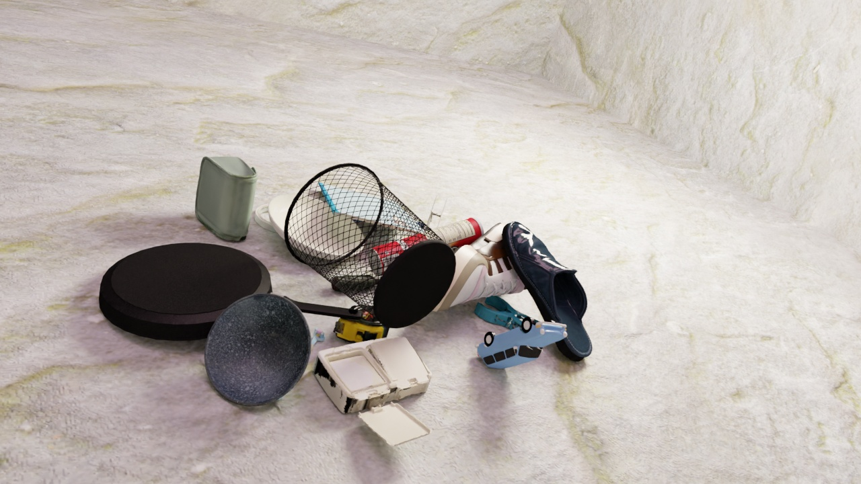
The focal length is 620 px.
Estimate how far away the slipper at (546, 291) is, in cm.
105.5
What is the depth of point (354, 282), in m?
1.014
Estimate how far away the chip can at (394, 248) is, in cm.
109.9
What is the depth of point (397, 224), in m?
1.262
